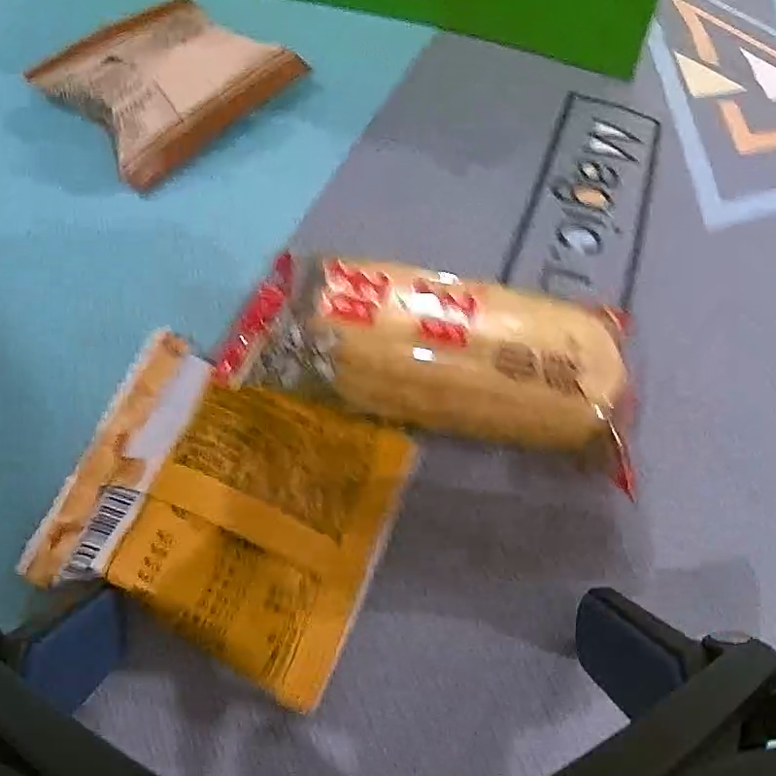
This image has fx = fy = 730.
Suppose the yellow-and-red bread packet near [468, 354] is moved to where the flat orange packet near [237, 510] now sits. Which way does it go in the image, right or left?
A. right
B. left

B

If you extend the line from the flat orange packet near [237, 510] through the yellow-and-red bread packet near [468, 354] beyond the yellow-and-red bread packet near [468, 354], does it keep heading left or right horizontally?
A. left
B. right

B

